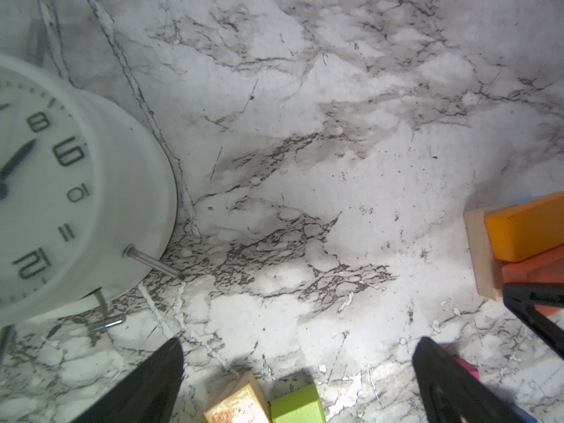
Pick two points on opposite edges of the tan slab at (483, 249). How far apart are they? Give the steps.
Physical size: about 6.0 cm
Opposite edges: (479, 294), (487, 208)
Apparent size = sqrt((487 - 479)^2 + (294 - 208)^2) = 86 px
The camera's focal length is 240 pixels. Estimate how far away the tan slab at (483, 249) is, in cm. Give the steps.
Distance = focal length * physical size / apparent size = 240 * 6.0 / 86 = 16.7 cm
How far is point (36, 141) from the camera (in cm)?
10.0
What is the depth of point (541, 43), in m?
0.188
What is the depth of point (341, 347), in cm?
16.0
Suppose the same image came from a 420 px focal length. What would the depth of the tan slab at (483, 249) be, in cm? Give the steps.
Distance = focal length * physical size / apparent size = 420 * 6.0 / 86 = 29.3 cm
